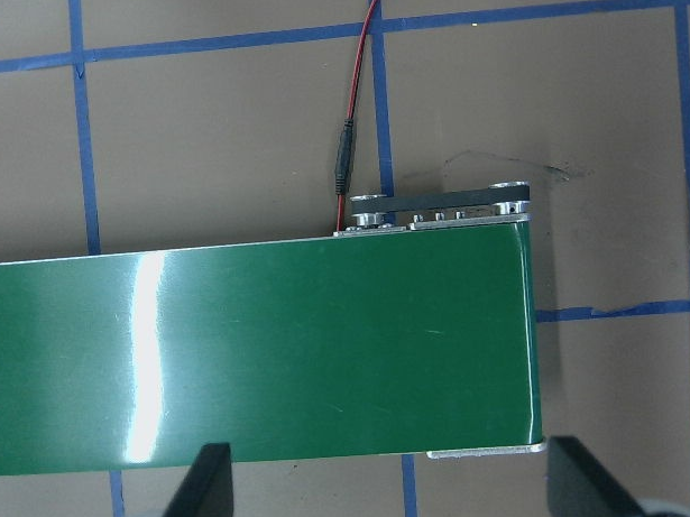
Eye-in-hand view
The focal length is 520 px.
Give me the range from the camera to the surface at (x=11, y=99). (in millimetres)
425 millimetres
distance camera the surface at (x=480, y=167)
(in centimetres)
40.8 centimetres
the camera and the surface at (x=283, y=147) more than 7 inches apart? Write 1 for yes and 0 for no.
1
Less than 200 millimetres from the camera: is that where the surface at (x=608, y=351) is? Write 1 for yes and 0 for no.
0
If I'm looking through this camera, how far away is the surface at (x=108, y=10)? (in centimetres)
41.7 centimetres
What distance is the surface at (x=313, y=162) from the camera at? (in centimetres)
41.5 centimetres
